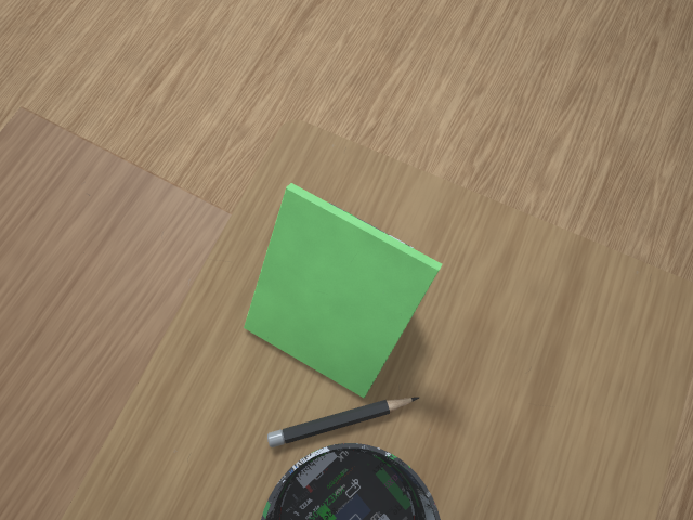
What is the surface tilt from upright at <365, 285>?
36 deg.
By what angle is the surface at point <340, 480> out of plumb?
90 deg.
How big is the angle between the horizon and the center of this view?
72 deg.
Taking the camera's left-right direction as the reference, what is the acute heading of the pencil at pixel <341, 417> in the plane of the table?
15 deg.
